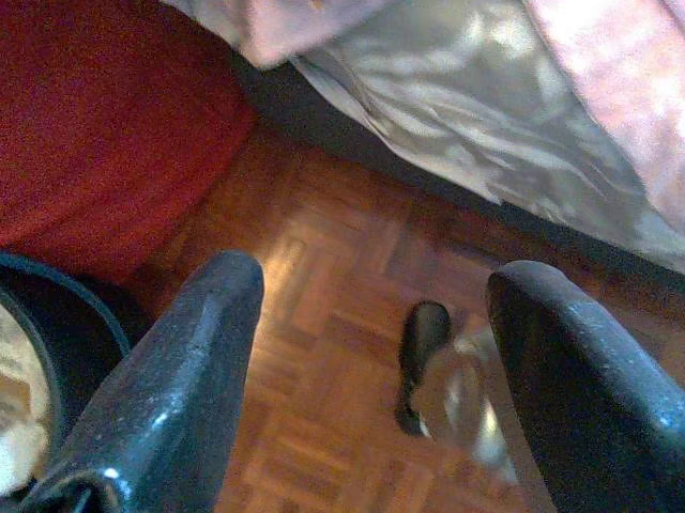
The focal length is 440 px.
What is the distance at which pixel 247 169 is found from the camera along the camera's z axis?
0.691 metres

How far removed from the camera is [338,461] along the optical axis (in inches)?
26.31

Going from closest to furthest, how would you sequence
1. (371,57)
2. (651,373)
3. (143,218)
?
(651,373), (371,57), (143,218)

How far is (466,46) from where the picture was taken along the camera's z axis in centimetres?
27.6

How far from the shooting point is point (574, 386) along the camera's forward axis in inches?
2.63

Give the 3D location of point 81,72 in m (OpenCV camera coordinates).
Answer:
(-0.239, -0.171, 0.384)

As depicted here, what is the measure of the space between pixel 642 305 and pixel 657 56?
522 millimetres

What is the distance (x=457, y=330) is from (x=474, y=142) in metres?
0.364

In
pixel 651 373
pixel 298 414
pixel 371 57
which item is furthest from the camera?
pixel 298 414

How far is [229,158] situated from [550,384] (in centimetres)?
64.7

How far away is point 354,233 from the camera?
26.57 inches

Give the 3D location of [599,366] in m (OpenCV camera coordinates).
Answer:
(0.038, 0.016, 0.063)

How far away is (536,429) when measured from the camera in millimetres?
79

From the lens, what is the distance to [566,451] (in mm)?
69

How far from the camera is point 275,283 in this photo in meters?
0.681

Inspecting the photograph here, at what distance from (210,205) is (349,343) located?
1.039 feet

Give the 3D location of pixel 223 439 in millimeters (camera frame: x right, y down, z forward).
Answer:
(-20, 30, 71)

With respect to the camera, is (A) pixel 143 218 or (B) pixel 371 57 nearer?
(B) pixel 371 57

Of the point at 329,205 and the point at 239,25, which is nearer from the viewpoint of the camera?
the point at 239,25

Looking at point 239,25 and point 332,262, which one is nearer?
point 239,25

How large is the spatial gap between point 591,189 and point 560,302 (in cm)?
33.7

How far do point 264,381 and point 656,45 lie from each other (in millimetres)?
622

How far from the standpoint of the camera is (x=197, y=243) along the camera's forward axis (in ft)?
2.292
